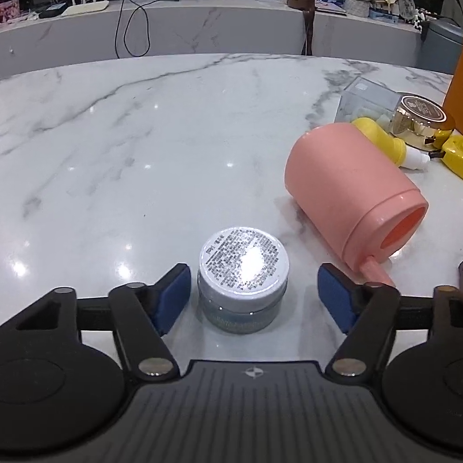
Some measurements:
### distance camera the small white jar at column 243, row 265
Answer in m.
0.136 m.

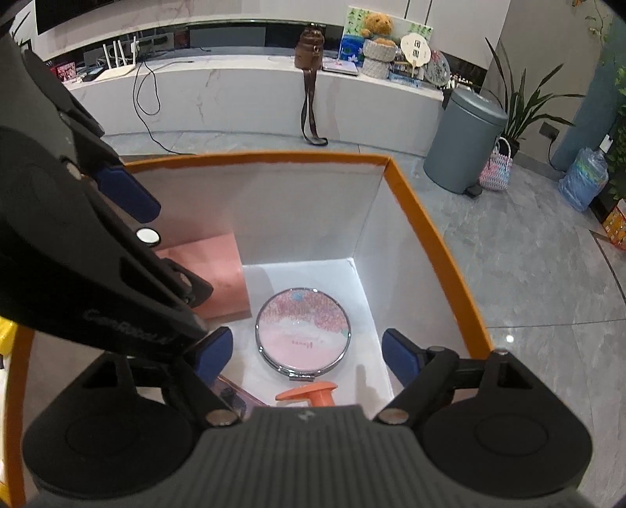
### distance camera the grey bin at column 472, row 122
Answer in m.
0.840 m.

